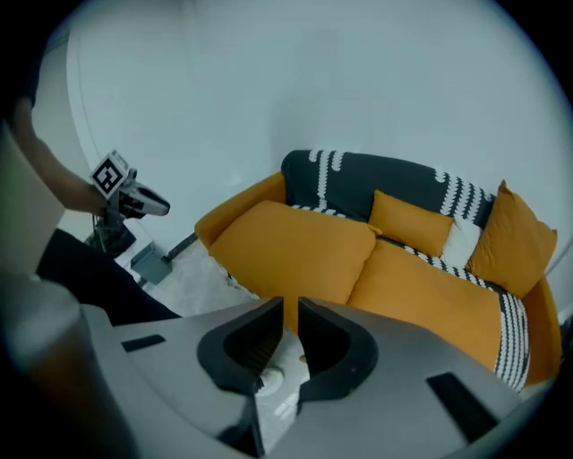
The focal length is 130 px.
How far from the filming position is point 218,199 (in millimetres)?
1345

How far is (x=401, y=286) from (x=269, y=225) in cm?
41.6

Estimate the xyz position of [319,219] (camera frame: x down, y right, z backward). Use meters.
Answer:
(-0.033, 0.097, -0.417)

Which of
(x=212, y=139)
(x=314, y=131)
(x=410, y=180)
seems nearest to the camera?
(x=410, y=180)

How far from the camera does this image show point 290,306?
0.27 m

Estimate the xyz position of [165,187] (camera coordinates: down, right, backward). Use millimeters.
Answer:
(-352, -1033, -875)

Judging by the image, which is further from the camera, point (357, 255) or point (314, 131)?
point (314, 131)

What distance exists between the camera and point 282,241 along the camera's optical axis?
38.9 cm

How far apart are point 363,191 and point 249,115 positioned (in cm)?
88.1

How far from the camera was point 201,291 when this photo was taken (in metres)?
0.81

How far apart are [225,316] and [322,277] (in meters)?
0.26

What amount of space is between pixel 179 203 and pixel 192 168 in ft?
1.12

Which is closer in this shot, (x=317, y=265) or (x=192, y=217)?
(x=317, y=265)

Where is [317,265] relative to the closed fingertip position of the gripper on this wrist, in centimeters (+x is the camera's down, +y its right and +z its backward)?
(3.3, 7.6, -20.6)

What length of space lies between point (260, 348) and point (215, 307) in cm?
88.5

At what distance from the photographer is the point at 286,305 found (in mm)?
273

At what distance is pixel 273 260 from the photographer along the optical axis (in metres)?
0.35

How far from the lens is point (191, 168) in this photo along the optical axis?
100.3 cm

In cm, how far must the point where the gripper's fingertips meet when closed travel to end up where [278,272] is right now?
22.2

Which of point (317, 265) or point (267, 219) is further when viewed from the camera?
point (267, 219)

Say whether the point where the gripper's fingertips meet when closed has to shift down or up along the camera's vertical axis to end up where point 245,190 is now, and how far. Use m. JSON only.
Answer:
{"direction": "up", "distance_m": 0.249}

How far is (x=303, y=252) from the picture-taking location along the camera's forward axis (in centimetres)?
34.6

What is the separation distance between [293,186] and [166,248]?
4.242 ft

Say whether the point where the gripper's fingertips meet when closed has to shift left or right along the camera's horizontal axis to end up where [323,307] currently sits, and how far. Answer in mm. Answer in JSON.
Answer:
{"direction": "right", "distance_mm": 33}

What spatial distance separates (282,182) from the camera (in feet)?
2.47

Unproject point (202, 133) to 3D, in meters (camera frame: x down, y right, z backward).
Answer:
(-0.931, -0.823, -1.008)

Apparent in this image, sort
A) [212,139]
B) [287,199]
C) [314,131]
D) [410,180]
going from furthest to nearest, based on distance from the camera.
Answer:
[212,139] > [287,199] > [314,131] > [410,180]
